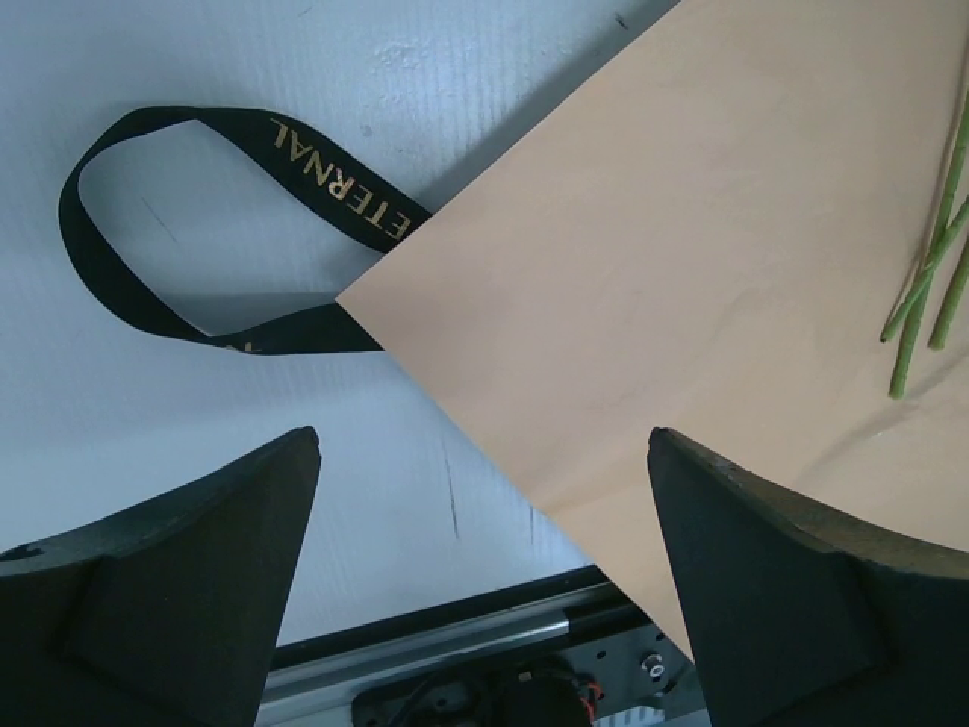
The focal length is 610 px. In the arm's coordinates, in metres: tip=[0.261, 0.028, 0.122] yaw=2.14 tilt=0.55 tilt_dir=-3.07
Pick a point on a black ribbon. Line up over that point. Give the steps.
Black ribbon: pixel (318, 173)
Where the gripper would land: (415, 322)
Offset right in the image ≈ -0.029 m
Offset up in the image ≈ 0.054 m
Image right, in the arm's axes = (cos(yaw), sin(yaw)) = (cos(2.14), sin(2.14)) = (-0.539, 0.842)
Image up, in the arm's axes = (-sin(yaw), cos(yaw)) = (-0.842, -0.539)
Move = offset right × image right + offset up × image up = -0.029 × (-0.539, 0.842) + 0.054 × (-0.842, -0.539) = (-0.030, -0.054) m
Target = tip + move = (0.261, 0.028) + (-0.030, -0.054) = (0.231, -0.026) m
Length of the move = √((-0.030)² + (-0.054)²) = 0.062 m
Lined up before the move (within 0.02 m)? 0.062 ≥ 0.02, so no
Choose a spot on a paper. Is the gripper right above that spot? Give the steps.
Paper: pixel (685, 256)
Where the gripper would land: (415, 322)
Offset right in the image ≈ 0.120 m
Offset up in the image ≈ 0.016 m
Image right, in the arm's axes = (cos(yaw), sin(yaw)) = (cos(2.14), sin(2.14)) = (-0.539, 0.842)
Image up, in the arm's axes = (-sin(yaw), cos(yaw)) = (-0.842, -0.539)
Move = offset right × image right + offset up × image up = 0.120 × (-0.539, 0.842) + 0.016 × (-0.842, -0.539) = (-0.078, 0.092) m
Target = tip + move = (0.261, 0.028) + (-0.078, 0.092) = (0.183, 0.120) m
Length of the move = √((-0.078)² + 0.092²) = 0.121 m
Lined up (within 0.02 m)? 0.121 ≥ 0.02, so no
